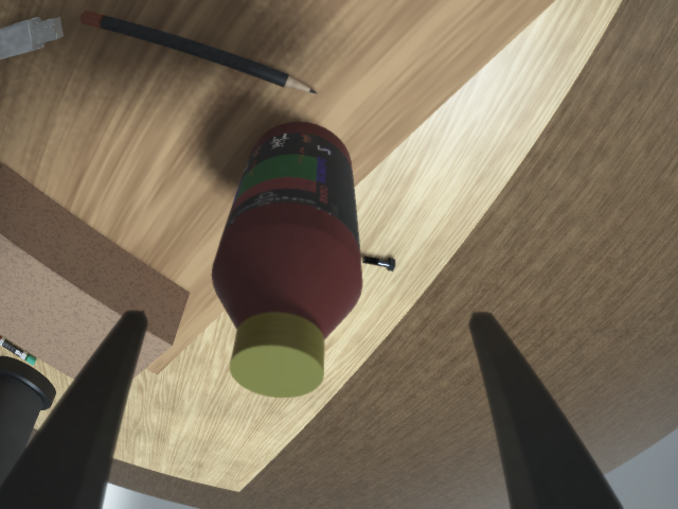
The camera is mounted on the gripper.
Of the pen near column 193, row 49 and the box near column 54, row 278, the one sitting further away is the box.
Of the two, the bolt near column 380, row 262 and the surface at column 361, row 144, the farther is the bolt near column 380, row 262.
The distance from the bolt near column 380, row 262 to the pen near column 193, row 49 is 6.6 inches.
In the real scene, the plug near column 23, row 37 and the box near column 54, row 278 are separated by 5.6 inches, point to point.
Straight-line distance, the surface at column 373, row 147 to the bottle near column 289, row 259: 4.3 inches.
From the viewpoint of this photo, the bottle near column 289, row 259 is 5.3 inches away.
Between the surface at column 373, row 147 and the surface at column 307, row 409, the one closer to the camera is the surface at column 373, row 147.
